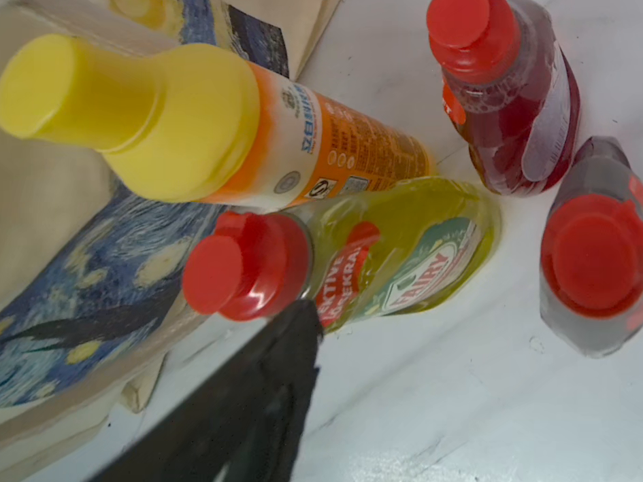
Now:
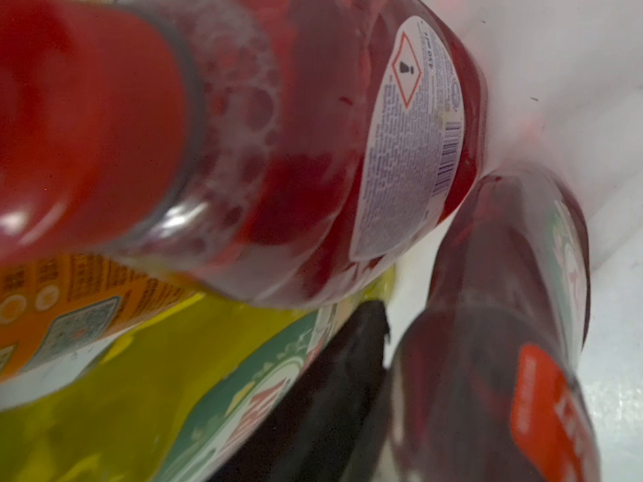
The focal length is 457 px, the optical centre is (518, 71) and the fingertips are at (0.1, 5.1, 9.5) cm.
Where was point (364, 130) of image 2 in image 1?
[545, 97]
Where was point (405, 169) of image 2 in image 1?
[544, 134]
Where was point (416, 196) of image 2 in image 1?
[544, 155]
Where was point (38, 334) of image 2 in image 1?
[343, 181]
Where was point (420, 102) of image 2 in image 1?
[557, 95]
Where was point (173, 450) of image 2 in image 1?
[410, 257]
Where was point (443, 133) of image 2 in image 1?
[561, 122]
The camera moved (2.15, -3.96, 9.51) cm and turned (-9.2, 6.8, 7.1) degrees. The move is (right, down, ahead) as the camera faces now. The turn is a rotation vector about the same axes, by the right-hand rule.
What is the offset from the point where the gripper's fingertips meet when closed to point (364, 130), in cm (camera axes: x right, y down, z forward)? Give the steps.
Same point in image 1: (545, 97)
Lens distortion: small
Without the rotation = (545, 97) rotated by (9.2, -6.8, -7.1) degrees = (489, 23)
Disparity in x = 489 - 364 = 125 px
Pixels from centre = 489 - 518 = -29 px
Depth = (focal length * move right - pixels from centre * move ahead) / disparity = (457 * 2.15 - (-29) * 9.51) / 125 = (982.55 - (-275.79)) / 125 = 1258.34 / 125 = 10.1 cm
Right of the camera = (x - centre x) * depth / focal length = (364 - 518) * 10.1 / 457 = -3.4 cm
Down from the camera = (y - centre y) * depth / focal length = (130 - 71) * 10.1 / 457 = 1.3 cm
Offset = (right, down, depth) - fingertips = (-3.4, 1.3, 10.1) - (0.1, 5.1, 9.5) = (-3.5, -3.8, 0.6) cm
Between the fingers? no
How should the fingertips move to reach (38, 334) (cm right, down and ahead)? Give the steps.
Same point in image 1: (343, 181)
Lens distortion: small
Without the rotation = (343, 181) rotated by (9.2, -6.8, -7.1) degrees = (295, 134)
Disparity in x = 295 - 38 = 257 px
Pixels from centre = 295 - 518 = -223 px
Depth = (focal length * move right - pixels from centre * move ahead) / disparity = (457 * 2.15 - (-223) * 9.51) / 257 = (982.55 - (-2120.73)) / 257 = 3103.28 / 257 = 12.1 cm
Right of the camera ~ -12.7 cm
Down from the camera ~ 6.5 cm
Offset = (right, down, depth) - fingertips = (-12.7, 6.5, 12.1) - (0.1, 5.1, 9.5) = (-12.8, 1.4, 2.6) cm
Between the fingers? no
